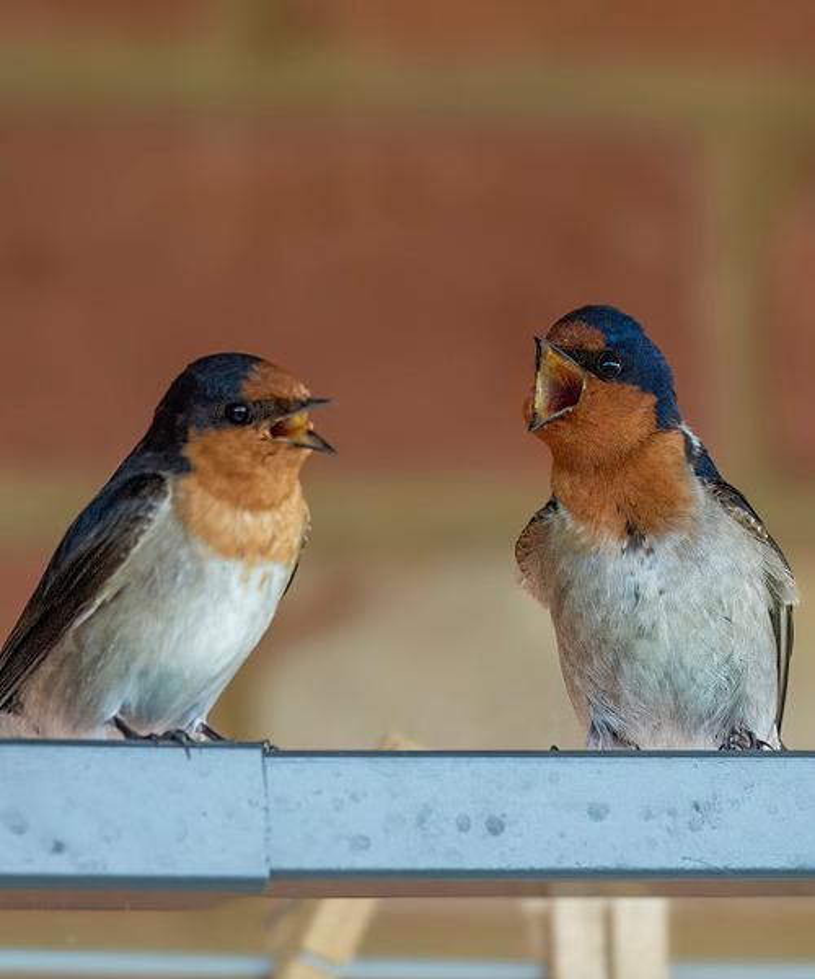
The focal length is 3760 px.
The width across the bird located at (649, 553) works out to four centimetres.
